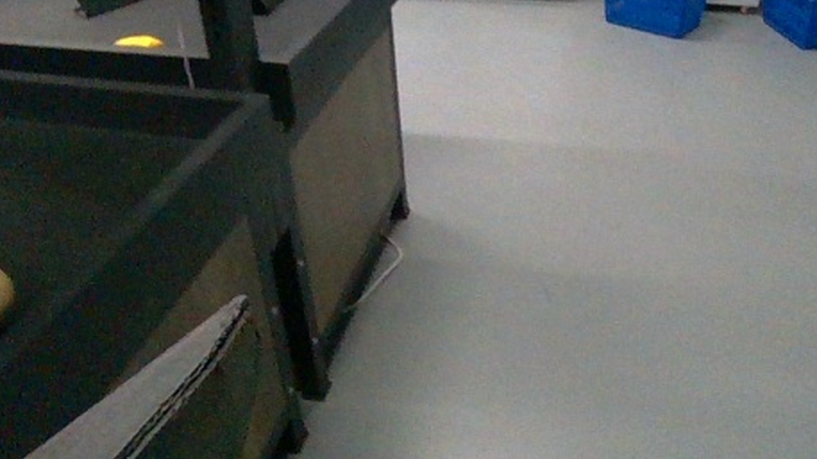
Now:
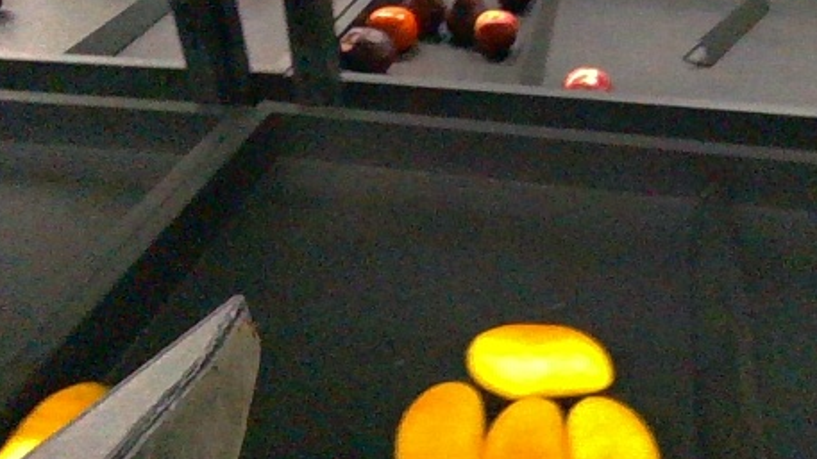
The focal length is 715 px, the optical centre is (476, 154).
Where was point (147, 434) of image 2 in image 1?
on the gripper
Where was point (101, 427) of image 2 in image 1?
on the gripper
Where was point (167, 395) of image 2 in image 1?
on the gripper
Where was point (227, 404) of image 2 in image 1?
on the gripper
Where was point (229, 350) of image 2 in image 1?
on the gripper
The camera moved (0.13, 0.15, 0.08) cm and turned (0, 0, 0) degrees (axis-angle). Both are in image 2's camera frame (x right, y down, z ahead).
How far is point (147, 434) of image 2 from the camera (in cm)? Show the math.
In image 1: it moves with the camera, so can't triangulate
Depth by eye ≈ 7.4 cm
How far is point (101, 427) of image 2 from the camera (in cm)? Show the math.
In image 1: it moves with the camera, so can't triangulate
Depth by eye ≈ 7.3 cm
